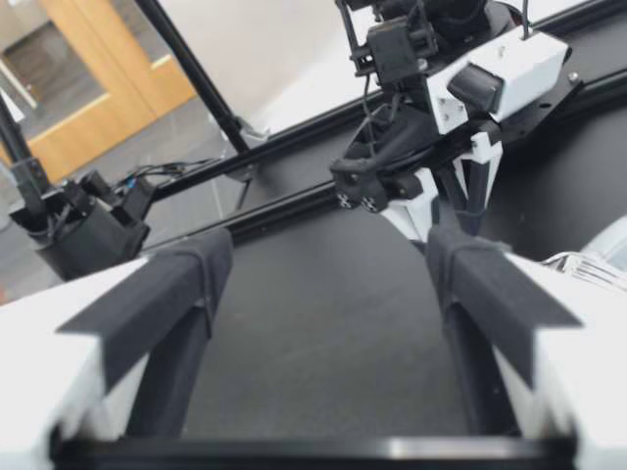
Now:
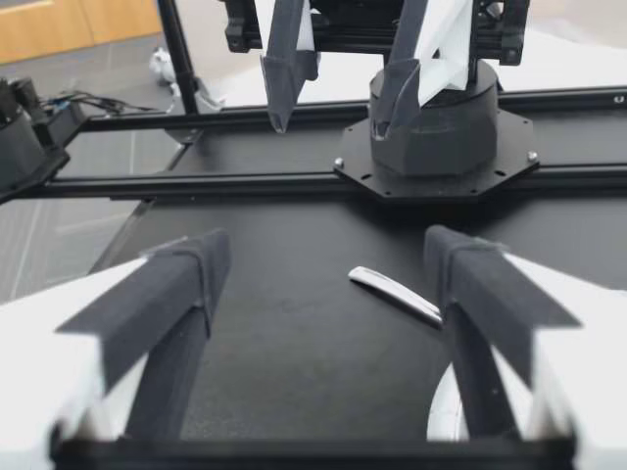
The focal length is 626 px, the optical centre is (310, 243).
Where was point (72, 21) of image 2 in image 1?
[131, 105]
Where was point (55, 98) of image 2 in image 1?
[122, 179]
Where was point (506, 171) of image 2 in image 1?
[551, 101]
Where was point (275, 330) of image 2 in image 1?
[367, 326]
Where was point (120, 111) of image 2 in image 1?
[183, 171]
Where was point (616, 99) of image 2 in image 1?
out of view
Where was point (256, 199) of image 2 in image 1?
[320, 210]
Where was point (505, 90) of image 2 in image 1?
[532, 22]
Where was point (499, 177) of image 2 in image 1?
[545, 110]
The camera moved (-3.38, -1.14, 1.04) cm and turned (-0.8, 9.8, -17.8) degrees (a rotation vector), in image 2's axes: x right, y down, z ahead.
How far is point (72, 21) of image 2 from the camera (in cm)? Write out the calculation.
In image 1: (131, 105)
Lens distortion: small
Without the rotation = (131, 105) rotated by (0.8, -9.8, 17.8) degrees = (66, 19)
Parallax in x = 66 - 72 = -6 px, too small to triangulate
Depth by eye ≈ 373.0 cm
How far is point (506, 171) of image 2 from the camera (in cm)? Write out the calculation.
In image 1: (551, 101)
Lens distortion: small
Without the rotation = (551, 101) rotated by (0.8, -9.8, 17.8) degrees = (467, 160)
Parallax in x = 467 - 506 = -39 px
Pixels from centre = 467 - 310 = 157 px
Depth = (focal length × move right - pixels from centre × move ahead) / parallax = (626 × (-3.38) - 157 × 1.04) / (-39) = (-2115.88 - 163.28) / (-39) = -2279.16 / (-39) = 58.4 cm
